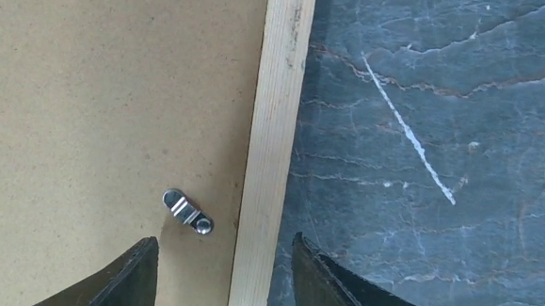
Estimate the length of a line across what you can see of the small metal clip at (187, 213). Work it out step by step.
True size ≈ 2.4 cm
Opposite edges: (165, 192), (208, 232)
Size in pixels = √((208 − 165)² + (232 − 192)²) = 59 px
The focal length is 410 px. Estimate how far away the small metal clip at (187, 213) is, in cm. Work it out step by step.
Distance from the camera = focal length × true size / size in pixels = 410 × 2.4 / 59 = 16.7 cm
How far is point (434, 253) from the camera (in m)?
0.167
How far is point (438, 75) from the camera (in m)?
0.149
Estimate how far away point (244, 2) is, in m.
0.144
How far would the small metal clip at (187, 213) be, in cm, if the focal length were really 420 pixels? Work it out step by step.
Distance from the camera = focal length × true size / size in pixels = 420 × 2.4 / 59 = 17.1 cm
